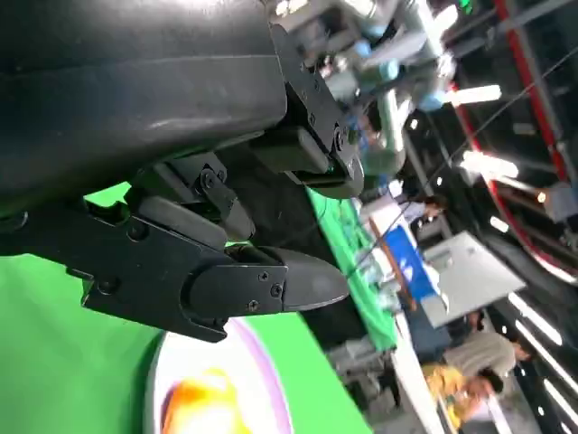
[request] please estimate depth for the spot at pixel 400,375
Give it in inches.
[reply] 42.6
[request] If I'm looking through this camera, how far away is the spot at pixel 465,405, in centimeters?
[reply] 245.1
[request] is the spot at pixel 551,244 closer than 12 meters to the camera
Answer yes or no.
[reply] yes
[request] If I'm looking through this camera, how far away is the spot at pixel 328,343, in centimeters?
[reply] 106.0
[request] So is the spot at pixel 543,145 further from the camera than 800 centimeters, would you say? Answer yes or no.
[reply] no
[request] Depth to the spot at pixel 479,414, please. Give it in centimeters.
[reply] 242.3
